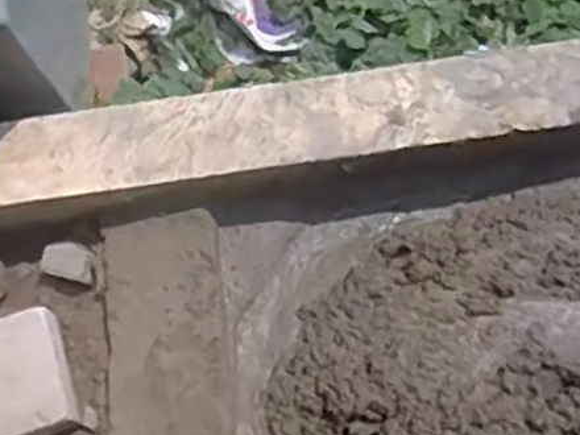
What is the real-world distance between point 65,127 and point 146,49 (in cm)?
39.6

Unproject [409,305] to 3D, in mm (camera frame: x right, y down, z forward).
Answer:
(199, 145, 1407)

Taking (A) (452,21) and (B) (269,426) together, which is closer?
(B) (269,426)

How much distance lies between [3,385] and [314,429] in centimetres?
50.4

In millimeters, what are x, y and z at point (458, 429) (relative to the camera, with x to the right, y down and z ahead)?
(260, 326, 1321)

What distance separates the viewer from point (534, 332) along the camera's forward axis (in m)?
1.372

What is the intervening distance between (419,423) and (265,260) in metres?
0.382

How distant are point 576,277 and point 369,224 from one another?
360 mm

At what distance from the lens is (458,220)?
1.496 m

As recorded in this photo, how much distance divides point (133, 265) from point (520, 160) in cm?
71.6

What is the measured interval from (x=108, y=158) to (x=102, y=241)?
16.8cm

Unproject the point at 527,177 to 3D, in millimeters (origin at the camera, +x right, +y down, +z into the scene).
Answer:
(429, -74, 1509)

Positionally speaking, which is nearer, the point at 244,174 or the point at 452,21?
the point at 244,174

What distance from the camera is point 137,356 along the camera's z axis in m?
1.405

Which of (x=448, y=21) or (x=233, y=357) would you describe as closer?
(x=233, y=357)

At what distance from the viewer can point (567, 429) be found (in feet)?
4.409

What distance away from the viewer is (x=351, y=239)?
150.8cm

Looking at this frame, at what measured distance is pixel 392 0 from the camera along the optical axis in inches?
70.20

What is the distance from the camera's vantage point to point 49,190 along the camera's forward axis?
1.398 meters

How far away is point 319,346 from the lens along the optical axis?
141.5 centimetres

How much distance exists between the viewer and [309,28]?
1766 millimetres
